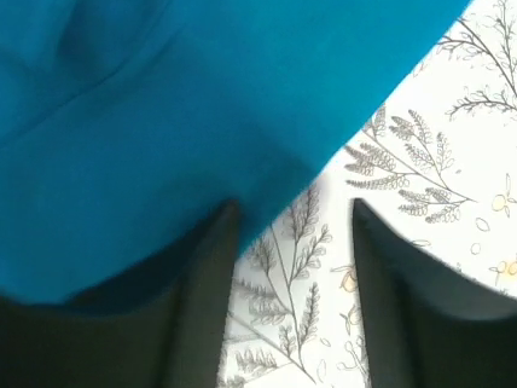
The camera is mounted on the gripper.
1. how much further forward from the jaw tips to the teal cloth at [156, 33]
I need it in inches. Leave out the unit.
0.8
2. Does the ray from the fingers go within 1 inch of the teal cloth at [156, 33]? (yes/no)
No.
